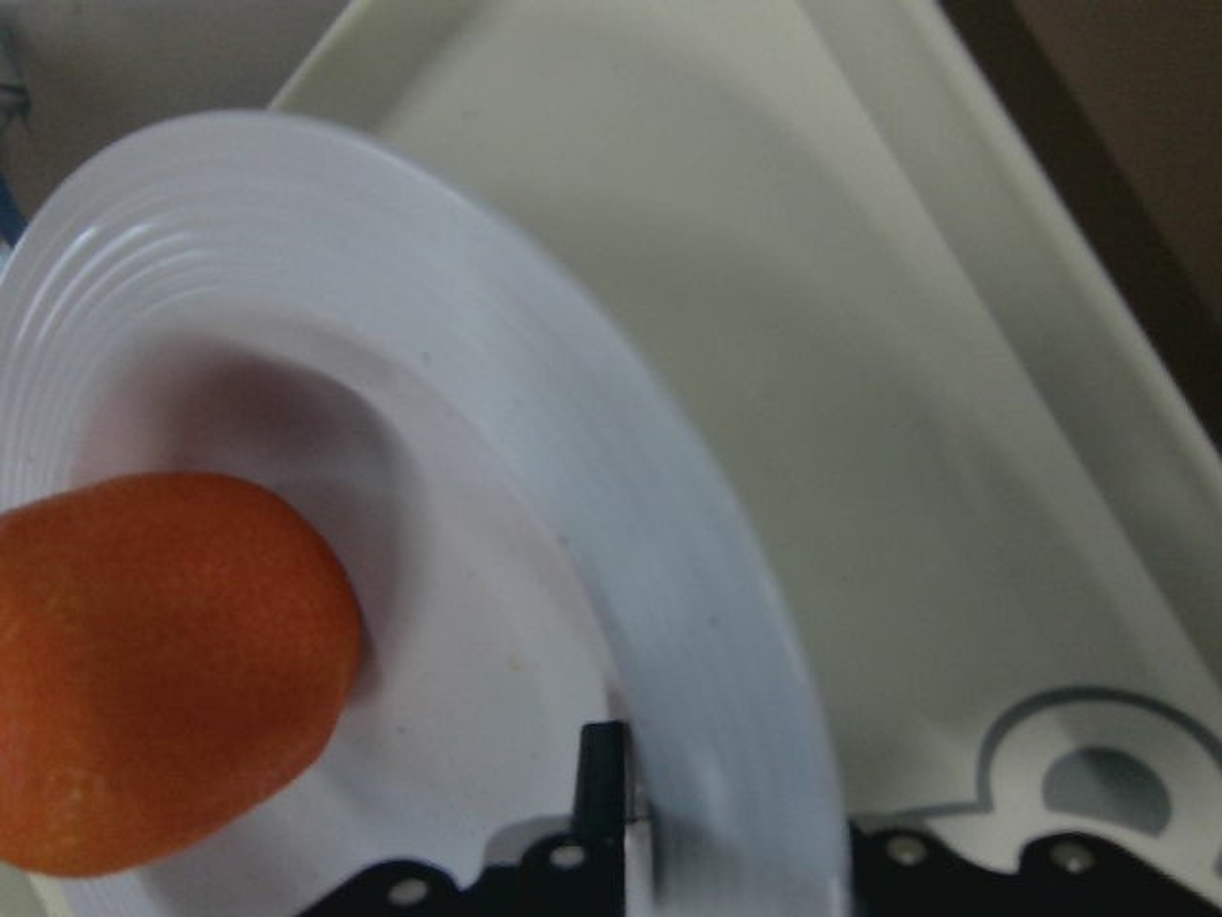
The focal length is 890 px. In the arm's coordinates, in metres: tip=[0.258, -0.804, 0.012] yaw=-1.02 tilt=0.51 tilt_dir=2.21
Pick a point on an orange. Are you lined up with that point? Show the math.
Orange: at (180, 616)
Where the gripper would land: (689, 768)
Gap right in the picture ~ -0.077 m
Gap up in the picture ~ 0.032 m
Picture right, in the arm's axes = (cos(yaw), sin(yaw)) = (cos(-1.02), sin(-1.02)) = (0.523, -0.852)
Picture up, in the arm's axes = (-sin(yaw), cos(yaw)) = (0.852, 0.523)
Move = gap right * picture right + gap up * picture up = -0.077 * (0.523, -0.852) + 0.032 * (0.852, 0.523) = (-0.013, 0.082) m
New position = tip + move = (0.258, -0.804) + (-0.013, 0.082) = (0.245, -0.722) m
Length of the move = sqrt((-0.013)**2 + 0.082**2) = 0.083 m
Lined up (within 0.02 m)? 0.083 >= 0.02, so no
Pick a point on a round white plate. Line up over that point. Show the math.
Round white plate: at (249, 295)
Where the gripper would land: (689, 768)
Gap right in the picture ~ -0.064 m
Gap up in the picture ~ 0.087 m
Picture right, in the arm's axes = (cos(yaw), sin(yaw)) = (cos(-1.02), sin(-1.02)) = (0.523, -0.852)
Picture up, in the arm's axes = (-sin(yaw), cos(yaw)) = (0.852, 0.523)
Move = gap right * picture right + gap up * picture up = -0.064 * (0.523, -0.852) + 0.087 * (0.852, 0.523) = (0.041, 0.100) m
New position = tip + move = (0.258, -0.804) + (0.041, 0.100) = (0.299, -0.704) m
Length of the move = sqrt(0.041**2 + 0.100**2) = 0.108 m
Lined up already (within 0.02 m)? 0.108 >= 0.02, so no
